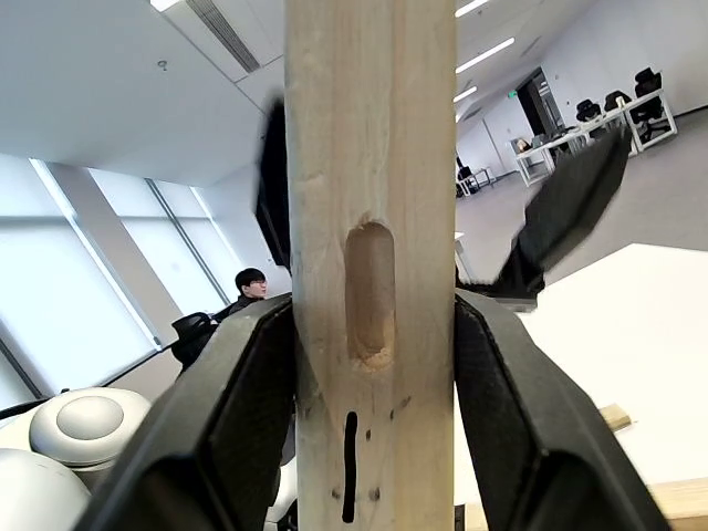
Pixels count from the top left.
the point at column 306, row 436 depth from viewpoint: 0.084 m
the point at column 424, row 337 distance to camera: 0.081 m
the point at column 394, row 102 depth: 0.076 m
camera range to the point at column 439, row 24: 0.079 m
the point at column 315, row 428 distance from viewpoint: 0.083 m
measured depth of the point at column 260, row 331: 0.070 m
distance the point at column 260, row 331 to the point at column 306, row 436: 0.033 m
